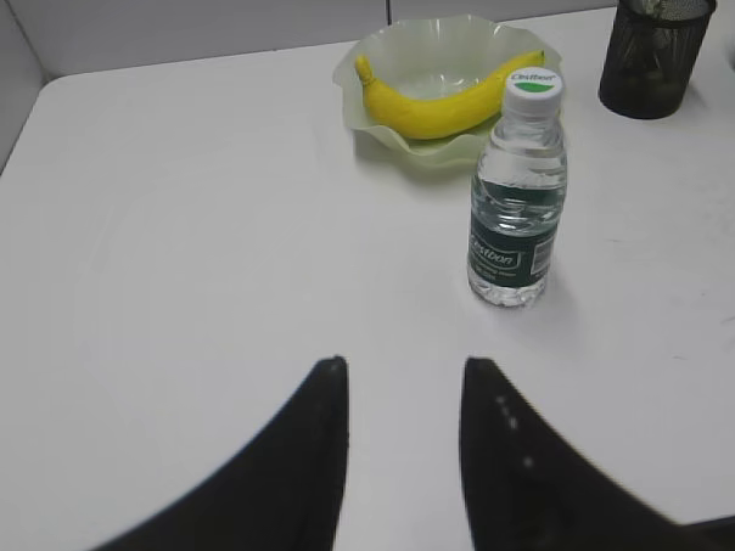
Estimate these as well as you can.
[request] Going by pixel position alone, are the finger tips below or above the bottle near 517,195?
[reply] below
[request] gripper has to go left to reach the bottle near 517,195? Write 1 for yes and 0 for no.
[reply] 0
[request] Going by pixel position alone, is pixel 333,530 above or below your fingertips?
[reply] below
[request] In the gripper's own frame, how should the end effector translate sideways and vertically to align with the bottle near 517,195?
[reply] right by 7.2 cm; down by 2.7 cm
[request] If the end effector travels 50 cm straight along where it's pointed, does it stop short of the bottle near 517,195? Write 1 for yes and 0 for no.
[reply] 0
